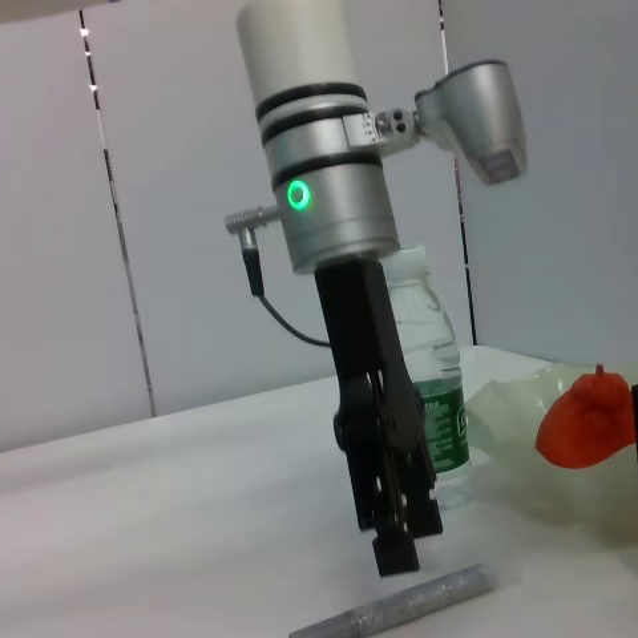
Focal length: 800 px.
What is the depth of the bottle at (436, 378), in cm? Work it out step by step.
True span ~ 17.9 cm
Edge pixels: (407, 249), (465, 502)
Apparent span = sqrt((465 - 407)**2 + (502 - 249)**2) = 260 px
Depth = focal length * true span / apparent span = 800 * 17.9 / 260 = 55.1 cm
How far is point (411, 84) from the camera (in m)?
0.976
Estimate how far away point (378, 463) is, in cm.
38.1
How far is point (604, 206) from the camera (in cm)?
79.4
